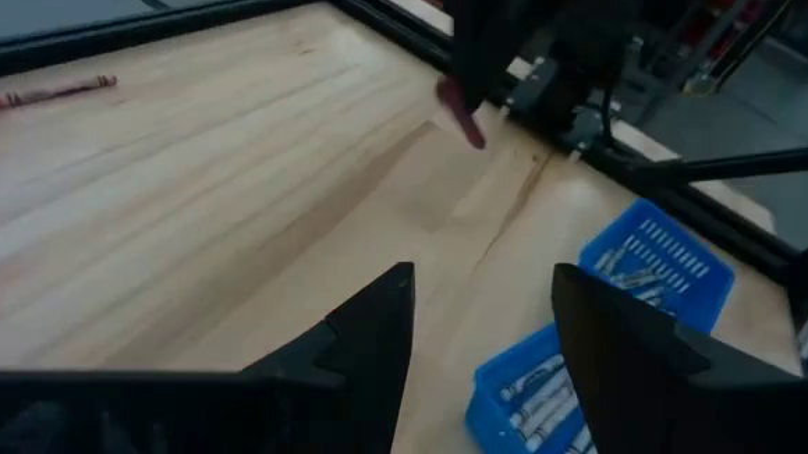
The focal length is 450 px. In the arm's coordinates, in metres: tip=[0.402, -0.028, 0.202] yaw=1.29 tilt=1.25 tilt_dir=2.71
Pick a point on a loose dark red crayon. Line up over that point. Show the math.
Loose dark red crayon: at (55, 92)
Where the gripper would land: below the picture
Gap right in the picture ~ -0.267 m
Gap up in the picture ~ 0.259 m
Picture right, in the arm's axes = (cos(yaw), sin(yaw)) = (cos(1.29), sin(1.29)) = (0.277, 0.961)
Picture up, in the arm's axes = (-sin(yaw), cos(yaw)) = (-0.961, 0.277)
Move = gap right * picture right + gap up * picture up = -0.267 * (0.277, 0.961) + 0.259 * (-0.961, 0.277) = (-0.323, -0.185) m
Target = tip + move = (0.402, -0.028) + (-0.323, -0.185) = (0.079, -0.213) m
Length of the move = sqrt((-0.323)**2 + (-0.185)**2) = 0.372 m
Lined up before the move (within 0.02 m)? 0.372 >= 0.02, so no
